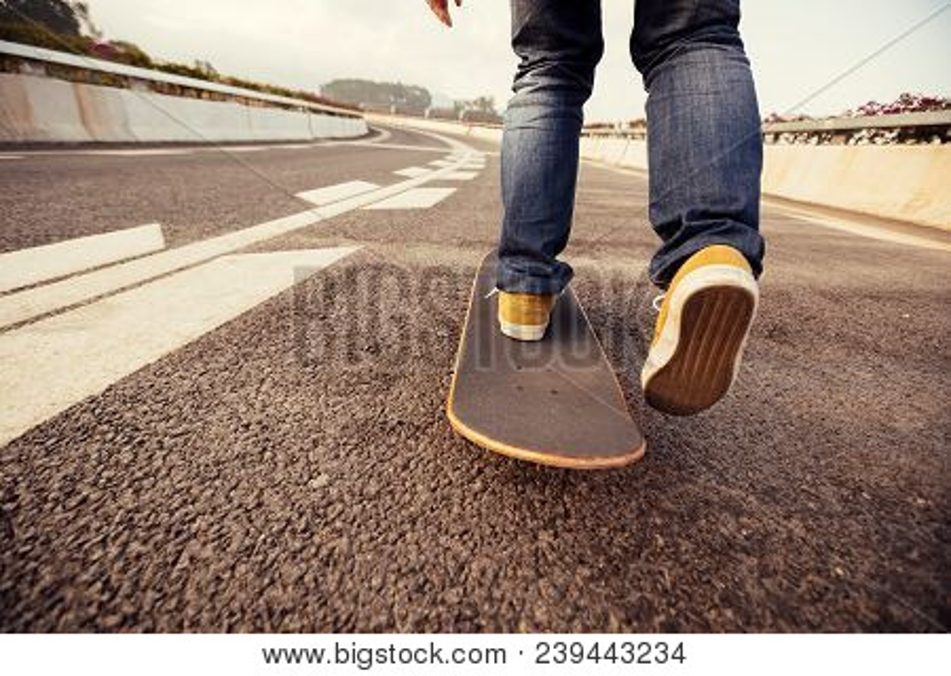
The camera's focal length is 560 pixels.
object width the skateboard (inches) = 6.9
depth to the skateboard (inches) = 25.1
